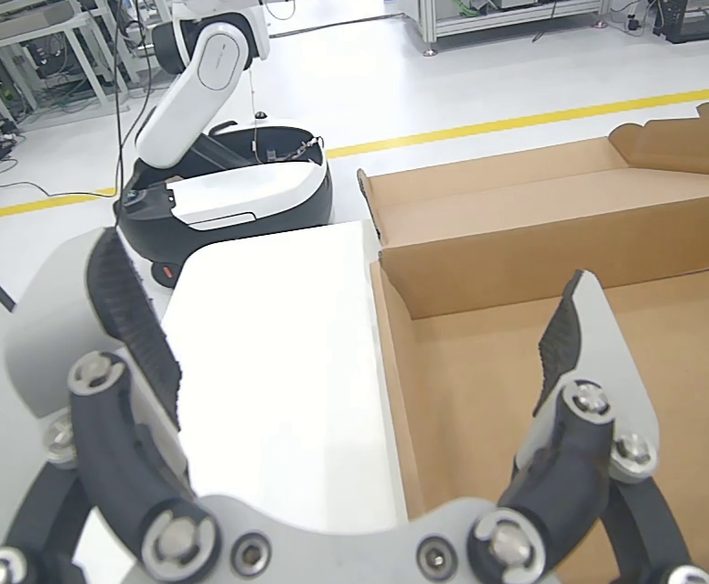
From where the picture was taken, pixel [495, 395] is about 11.8 inches away.
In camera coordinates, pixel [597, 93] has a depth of 79.9 inches.
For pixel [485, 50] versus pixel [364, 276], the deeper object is pixel [485, 50].
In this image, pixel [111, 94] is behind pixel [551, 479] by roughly 118.8 inches.
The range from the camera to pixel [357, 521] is 10.7 inches.
